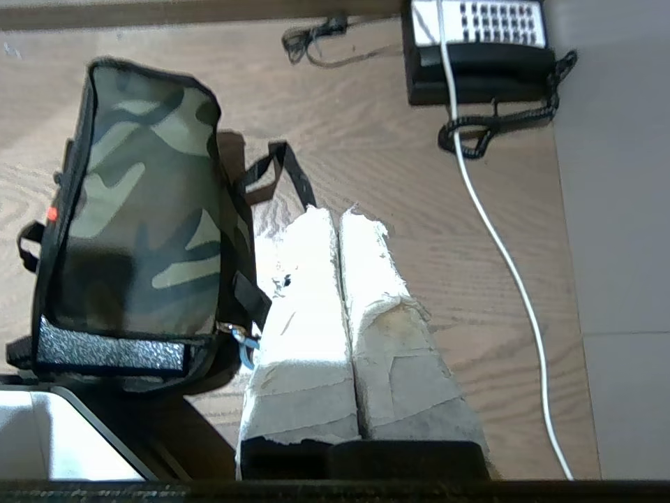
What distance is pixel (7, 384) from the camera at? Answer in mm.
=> 366 mm.
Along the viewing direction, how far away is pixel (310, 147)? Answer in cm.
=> 69 cm.
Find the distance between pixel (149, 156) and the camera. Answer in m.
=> 0.49 m.
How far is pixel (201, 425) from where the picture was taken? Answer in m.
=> 0.60 m.
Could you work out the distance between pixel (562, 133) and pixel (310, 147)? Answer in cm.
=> 37 cm.
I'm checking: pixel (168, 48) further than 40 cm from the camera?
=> Yes.
